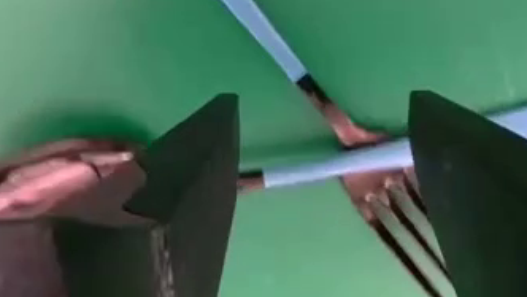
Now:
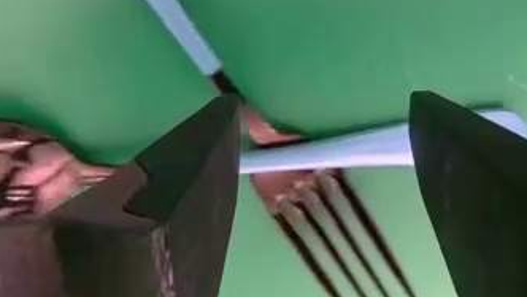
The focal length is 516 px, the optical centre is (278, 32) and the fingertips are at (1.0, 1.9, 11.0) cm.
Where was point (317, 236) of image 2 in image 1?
[412, 236]
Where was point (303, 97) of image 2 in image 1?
[393, 96]
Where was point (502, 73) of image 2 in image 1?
out of view
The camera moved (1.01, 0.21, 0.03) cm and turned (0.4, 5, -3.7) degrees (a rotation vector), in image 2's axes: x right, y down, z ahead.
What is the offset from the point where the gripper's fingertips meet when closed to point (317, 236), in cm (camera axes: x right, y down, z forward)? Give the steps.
Same point in image 1: (412, 236)
Lens distortion: small
With the camera's turn undone = (412, 236) rotated by (-0.4, -5, 3.7) degrees = (352, 243)
Disparity in x = 352 - 317 = 35 px
Pixels from centre = 352 - 278 = 74 px
Depth = (focal length · move right - pixels from centre · move ahead) / disparity = (516 · 1.01 - 74 · 0.03) / 35 = (521.16 - 2.22) / 35 = 518.94 / 35 = 14.8 cm
Right of the camera = (x - centre x) · depth / focal length = (317 - 278) · 14.8 / 516 = 1.1 cm
Down from the camera = (y - centre y) · depth / focal length = (236 - 32) · 14.8 / 516 = 5.9 cm
Offset = (right, down, depth) - fingertips = (1.1, 5.9, 14.8) - (1.0, 1.9, 11.0) = (0.1, 4.0, 3.8) cm
Between the fingers? no
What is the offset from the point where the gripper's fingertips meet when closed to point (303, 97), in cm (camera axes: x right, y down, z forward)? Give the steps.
Same point in image 1: (393, 96)
Lens distortion: small
With the camera's turn undone = (393, 96) rotated by (-0.4, -5, 3.7) degrees = (342, 104)
Disparity in x = 342 - 303 = 39 px
Pixels from centre = 342 - 278 = 64 px
Depth = (focal length · move right - pixels from centre · move ahead) / disparity = (516 · 1.01 - 64 · 0.03) / 39 = (521.16 - 1.92) / 39 = 519.24 / 39 = 13.3 cm
Right of the camera = (x - centre x) · depth / focal length = (303 - 278) · 13.3 / 516 = 0.6 cm
Down from the camera = (y - centre y) · depth / focal length = (97 - 32) · 13.3 / 516 = 1.7 cm
Offset = (right, down, depth) - fingertips = (0.6, 1.7, 13.3) - (1.0, 1.9, 11.0) = (-0.4, -0.2, 2.3) cm
Between the fingers? no
